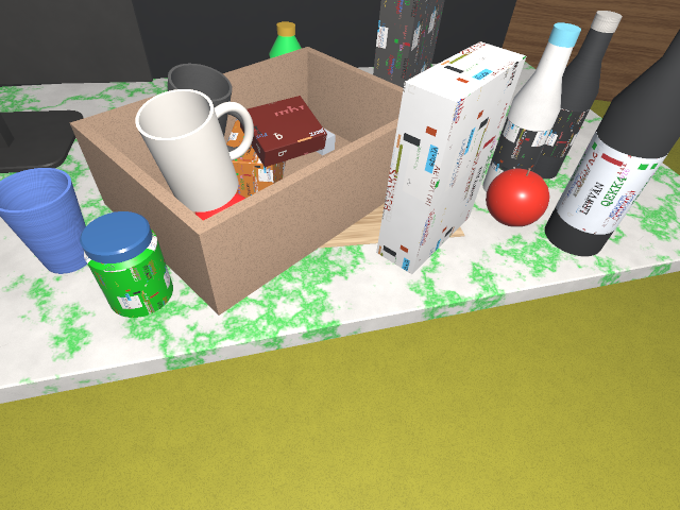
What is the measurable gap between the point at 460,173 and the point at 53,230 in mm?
436

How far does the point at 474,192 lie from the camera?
560 millimetres

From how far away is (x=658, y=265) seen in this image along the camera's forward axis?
1.853 ft

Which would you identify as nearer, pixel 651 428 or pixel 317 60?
pixel 317 60

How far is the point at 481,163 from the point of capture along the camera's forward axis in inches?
20.34

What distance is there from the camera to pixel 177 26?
89.5cm

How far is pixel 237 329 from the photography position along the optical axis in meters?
0.455

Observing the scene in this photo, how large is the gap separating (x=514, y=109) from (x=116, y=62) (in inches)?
21.94

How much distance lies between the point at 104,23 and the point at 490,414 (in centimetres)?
123.5

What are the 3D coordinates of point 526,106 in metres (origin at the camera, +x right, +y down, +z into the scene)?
(0.237, -0.188, 0.544)

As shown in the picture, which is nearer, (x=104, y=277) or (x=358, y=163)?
(x=104, y=277)

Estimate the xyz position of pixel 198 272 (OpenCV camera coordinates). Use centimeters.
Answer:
(-14.5, 1.8, 43.9)

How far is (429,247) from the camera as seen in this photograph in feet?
1.716

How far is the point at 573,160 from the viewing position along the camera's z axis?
72.8 cm

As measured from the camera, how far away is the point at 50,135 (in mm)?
676

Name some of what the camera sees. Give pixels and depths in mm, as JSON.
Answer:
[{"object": "box", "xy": [285, 131], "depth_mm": 522}, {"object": "bottle", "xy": [577, 94], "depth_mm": 586}, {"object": "mug", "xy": [197, 152], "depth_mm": 403}, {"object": "cup", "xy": [48, 221], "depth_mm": 436}]

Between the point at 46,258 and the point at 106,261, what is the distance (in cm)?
13.4

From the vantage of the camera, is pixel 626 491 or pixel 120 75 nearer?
pixel 120 75
